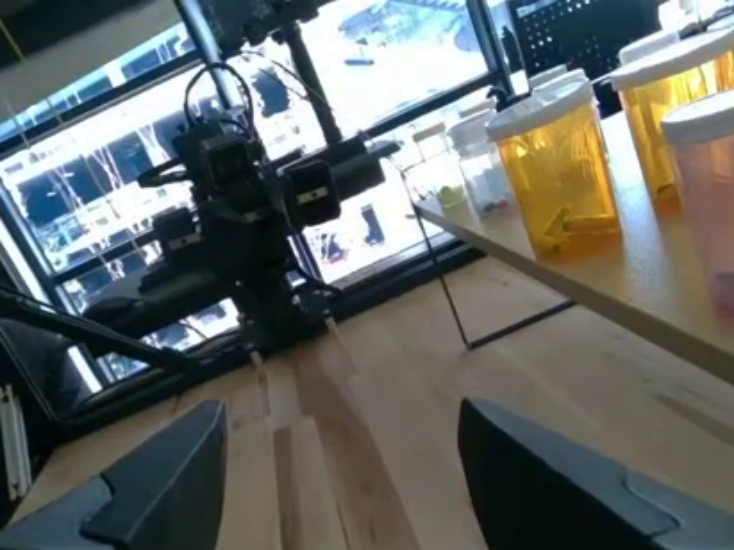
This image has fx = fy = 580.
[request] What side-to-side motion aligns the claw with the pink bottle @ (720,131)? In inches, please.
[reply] 4.0 to the right
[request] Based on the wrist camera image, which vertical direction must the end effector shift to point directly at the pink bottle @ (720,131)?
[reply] up
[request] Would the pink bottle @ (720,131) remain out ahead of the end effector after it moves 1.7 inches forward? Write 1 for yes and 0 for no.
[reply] 1
